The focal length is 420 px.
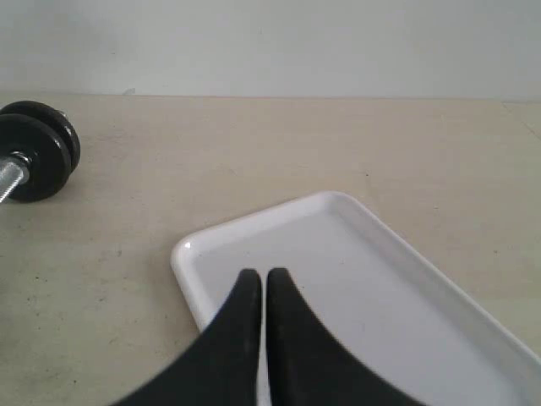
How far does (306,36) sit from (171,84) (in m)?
0.220

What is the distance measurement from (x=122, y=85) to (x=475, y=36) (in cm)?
53.0

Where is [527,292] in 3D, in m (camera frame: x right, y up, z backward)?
(0.214, -0.089, -0.349)

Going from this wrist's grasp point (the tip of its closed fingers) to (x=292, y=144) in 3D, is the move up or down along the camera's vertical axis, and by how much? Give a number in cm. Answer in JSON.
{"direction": "up", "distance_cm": 8.5}

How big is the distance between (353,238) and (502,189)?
19.7 cm

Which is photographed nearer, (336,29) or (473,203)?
(473,203)

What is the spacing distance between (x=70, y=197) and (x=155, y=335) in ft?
0.689

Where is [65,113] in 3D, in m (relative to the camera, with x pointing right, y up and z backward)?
(-0.294, 0.103, -0.607)

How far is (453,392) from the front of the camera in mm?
280

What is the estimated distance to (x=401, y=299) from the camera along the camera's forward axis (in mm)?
339

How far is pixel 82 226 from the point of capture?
0.408 metres

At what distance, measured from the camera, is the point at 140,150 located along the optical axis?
0.524 metres

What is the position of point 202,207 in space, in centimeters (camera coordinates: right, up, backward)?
(-6.9, -2.4, -43.3)

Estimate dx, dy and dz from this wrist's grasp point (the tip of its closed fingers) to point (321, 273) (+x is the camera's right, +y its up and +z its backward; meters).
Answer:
(0.046, -0.045, -0.240)

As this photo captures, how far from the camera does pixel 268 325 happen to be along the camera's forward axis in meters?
0.097

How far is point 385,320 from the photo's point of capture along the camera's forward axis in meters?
0.323

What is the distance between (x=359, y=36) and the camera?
60.4cm

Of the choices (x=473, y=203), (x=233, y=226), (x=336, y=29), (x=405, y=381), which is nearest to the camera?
(x=405, y=381)

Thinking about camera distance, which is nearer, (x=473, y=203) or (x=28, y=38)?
(x=473, y=203)

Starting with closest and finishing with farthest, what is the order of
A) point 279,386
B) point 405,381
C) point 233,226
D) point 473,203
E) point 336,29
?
point 279,386
point 405,381
point 233,226
point 473,203
point 336,29

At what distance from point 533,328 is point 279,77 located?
18.21 inches

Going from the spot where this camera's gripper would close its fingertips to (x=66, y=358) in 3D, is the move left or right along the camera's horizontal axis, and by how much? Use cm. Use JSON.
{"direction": "left", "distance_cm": 14.1}

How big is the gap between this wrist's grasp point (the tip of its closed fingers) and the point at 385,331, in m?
0.228

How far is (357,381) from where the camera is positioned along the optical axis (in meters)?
0.066

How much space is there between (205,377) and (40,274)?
0.347m

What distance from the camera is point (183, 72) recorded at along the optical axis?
2.101ft

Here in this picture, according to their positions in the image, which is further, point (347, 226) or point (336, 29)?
point (336, 29)
